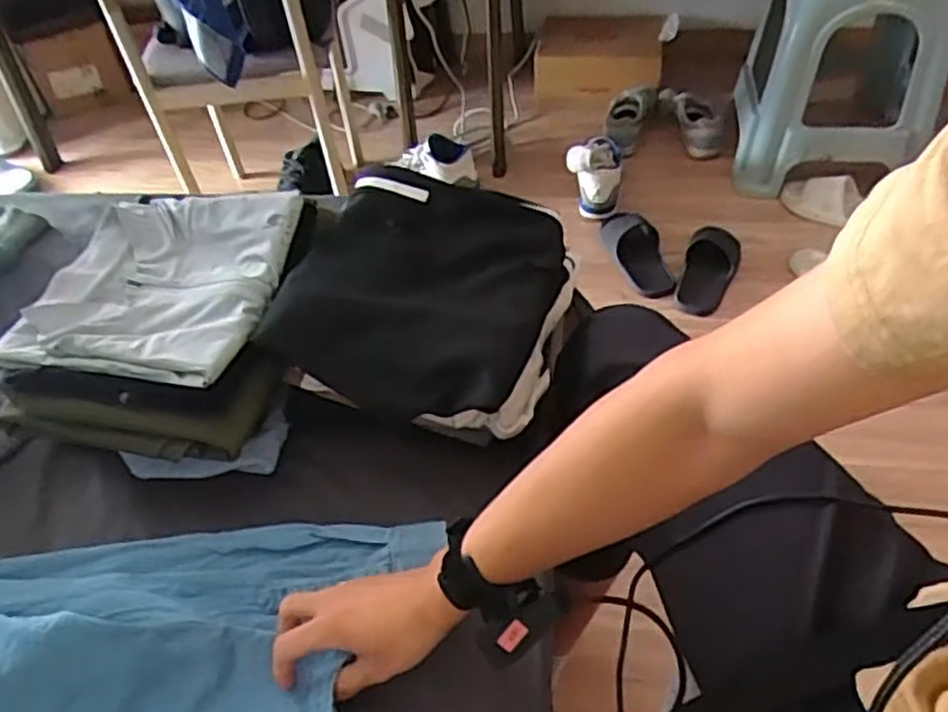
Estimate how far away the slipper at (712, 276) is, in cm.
151.4
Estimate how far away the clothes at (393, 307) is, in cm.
74.0
